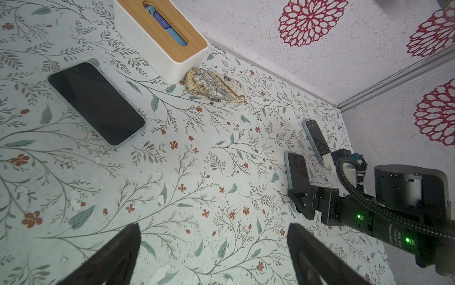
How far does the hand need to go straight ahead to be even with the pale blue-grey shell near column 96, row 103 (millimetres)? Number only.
203
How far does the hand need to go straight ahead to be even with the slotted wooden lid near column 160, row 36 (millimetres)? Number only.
302
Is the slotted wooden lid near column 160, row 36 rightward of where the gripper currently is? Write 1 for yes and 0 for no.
0
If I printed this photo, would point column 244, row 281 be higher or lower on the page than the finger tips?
lower
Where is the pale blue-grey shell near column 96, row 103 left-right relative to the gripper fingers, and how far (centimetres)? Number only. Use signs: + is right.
-20.1
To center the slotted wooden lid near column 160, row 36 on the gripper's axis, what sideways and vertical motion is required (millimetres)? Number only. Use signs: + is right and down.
[-109, -117]
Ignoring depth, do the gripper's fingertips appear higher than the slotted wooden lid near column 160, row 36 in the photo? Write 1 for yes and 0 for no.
0
